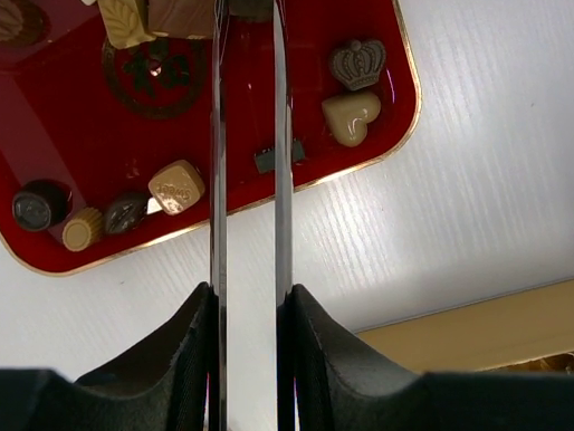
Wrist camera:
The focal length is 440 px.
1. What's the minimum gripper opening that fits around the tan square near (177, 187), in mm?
The tan square near (177, 187): about 27 millimetres.
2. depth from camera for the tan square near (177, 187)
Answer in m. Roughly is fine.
0.24 metres or so.
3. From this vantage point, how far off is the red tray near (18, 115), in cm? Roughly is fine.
The camera is 24 centimetres from the red tray near (18, 115).
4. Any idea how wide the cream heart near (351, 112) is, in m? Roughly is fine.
I'd estimate 0.03 metres.
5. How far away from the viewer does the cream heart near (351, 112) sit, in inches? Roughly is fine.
I'd estimate 9 inches.
